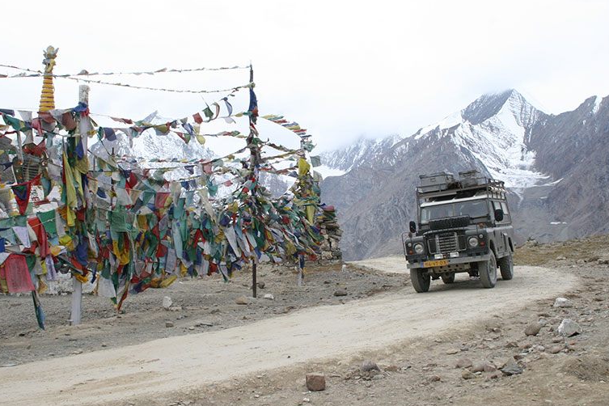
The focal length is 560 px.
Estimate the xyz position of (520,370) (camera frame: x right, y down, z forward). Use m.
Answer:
(2.04, 1.58, 5.43)

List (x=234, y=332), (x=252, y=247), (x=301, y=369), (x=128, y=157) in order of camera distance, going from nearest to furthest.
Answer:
1. (x=301, y=369)
2. (x=234, y=332)
3. (x=128, y=157)
4. (x=252, y=247)

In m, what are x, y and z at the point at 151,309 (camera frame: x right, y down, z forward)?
(-3.47, 2.42, 12.69)

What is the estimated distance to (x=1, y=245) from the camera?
8.47 meters

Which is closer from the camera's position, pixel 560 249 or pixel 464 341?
pixel 464 341

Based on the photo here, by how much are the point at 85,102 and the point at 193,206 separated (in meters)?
3.35

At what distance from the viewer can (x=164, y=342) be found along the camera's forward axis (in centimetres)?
880

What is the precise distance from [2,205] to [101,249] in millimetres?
1794

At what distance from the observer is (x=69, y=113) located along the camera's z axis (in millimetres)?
8996

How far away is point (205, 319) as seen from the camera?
36.2 feet

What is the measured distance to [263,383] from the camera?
19.0 feet

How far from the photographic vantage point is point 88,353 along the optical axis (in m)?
8.27

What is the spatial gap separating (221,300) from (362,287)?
456 cm

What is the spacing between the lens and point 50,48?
12389mm

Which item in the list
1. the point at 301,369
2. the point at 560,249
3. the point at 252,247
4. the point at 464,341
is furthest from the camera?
the point at 560,249

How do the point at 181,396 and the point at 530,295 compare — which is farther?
the point at 530,295

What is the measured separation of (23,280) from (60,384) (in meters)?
3.07

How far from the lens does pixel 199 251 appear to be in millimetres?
12385

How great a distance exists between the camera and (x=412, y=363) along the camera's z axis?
251 inches

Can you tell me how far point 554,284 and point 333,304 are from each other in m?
4.92

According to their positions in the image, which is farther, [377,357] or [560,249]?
[560,249]

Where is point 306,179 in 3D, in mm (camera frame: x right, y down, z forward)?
(48, -794, 18762)

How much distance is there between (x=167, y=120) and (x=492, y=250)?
7.99 m
